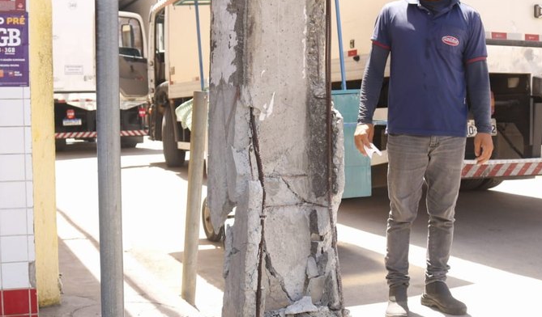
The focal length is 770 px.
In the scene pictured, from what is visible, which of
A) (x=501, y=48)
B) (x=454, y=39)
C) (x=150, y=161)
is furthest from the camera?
(x=150, y=161)

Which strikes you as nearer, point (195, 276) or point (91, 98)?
point (195, 276)

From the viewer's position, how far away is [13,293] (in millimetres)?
3635

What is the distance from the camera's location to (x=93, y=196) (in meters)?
9.61

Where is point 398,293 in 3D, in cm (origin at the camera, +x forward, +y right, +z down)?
(451, 74, 79)

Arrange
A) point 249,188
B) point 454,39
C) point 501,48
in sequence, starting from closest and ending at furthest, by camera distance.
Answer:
point 249,188
point 454,39
point 501,48

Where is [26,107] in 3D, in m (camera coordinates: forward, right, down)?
(3.57, -1.16, -0.24)

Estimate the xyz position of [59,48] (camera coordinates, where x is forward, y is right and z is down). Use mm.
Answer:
(15444, -4308, -2253)

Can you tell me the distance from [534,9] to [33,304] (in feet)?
16.8

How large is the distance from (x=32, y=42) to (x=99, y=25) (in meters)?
2.00

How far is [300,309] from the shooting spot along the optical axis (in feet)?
9.79

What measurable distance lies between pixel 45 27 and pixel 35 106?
16.2 inches

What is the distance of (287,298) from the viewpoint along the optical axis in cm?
305

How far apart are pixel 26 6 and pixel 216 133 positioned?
1169mm

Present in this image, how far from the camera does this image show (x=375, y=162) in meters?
6.99

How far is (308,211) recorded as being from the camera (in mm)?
3102

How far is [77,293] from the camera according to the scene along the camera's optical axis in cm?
456

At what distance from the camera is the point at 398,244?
4526 millimetres

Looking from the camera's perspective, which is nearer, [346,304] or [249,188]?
[249,188]

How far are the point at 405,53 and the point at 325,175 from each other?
1.58 m

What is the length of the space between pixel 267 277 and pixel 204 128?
1940 mm

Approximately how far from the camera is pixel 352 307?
15.5ft

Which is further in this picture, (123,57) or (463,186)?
(123,57)
